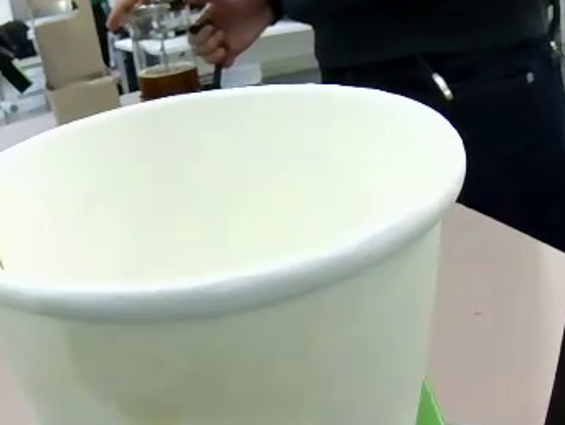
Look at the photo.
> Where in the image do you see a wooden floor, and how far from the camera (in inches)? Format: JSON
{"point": null, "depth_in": null}
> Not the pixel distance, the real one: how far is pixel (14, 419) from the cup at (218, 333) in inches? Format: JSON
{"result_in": 10}
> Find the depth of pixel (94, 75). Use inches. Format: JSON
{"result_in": 31}
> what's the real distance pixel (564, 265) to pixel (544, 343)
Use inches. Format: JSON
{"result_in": 3}
